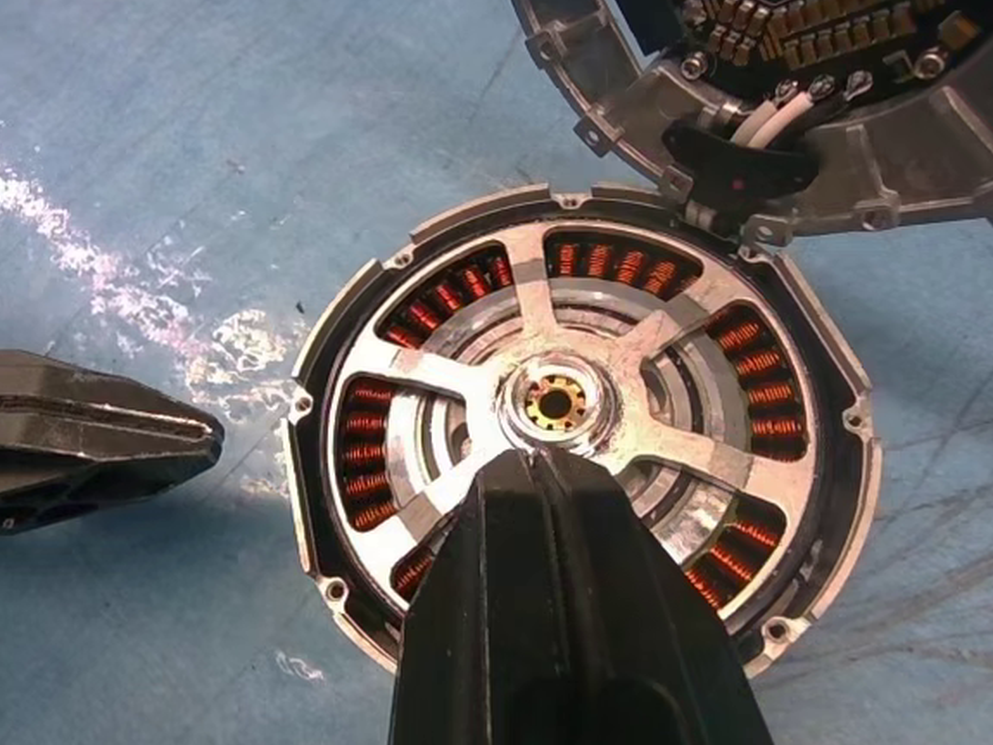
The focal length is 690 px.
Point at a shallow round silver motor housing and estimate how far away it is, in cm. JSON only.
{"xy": [584, 324], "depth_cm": 12.2}
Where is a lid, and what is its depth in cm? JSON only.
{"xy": [791, 106], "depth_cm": 9.8}
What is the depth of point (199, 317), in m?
0.181
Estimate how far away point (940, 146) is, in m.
0.088
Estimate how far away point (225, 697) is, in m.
0.138
